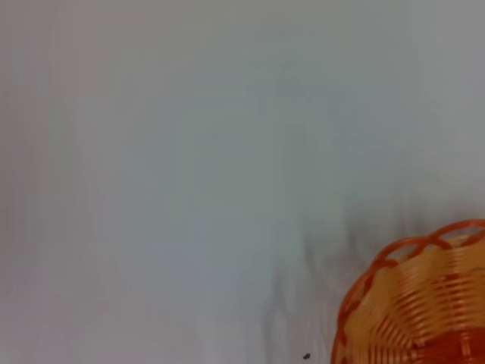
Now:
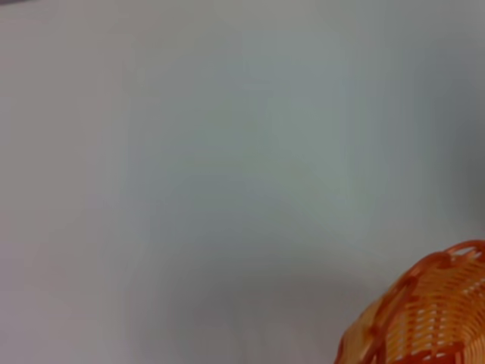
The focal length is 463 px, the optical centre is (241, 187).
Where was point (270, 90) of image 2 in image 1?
out of view
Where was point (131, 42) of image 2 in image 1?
out of view
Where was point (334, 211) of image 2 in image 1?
out of view
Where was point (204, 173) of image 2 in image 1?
[393, 57]
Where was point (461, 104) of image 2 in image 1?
out of view
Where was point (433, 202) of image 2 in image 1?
out of view
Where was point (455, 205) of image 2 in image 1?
out of view
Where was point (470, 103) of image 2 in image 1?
out of view
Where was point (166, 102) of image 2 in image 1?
out of view
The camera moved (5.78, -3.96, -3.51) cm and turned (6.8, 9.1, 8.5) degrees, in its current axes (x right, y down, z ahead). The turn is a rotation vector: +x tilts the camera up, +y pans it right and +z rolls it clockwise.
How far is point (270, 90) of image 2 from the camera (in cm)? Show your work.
Same point in image 1: out of view, so can't triangulate
Estimated depth ≈ 32.6 cm
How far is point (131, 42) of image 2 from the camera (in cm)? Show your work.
Same point in image 1: out of view, so can't triangulate
Estimated depth ≈ 33.2 cm
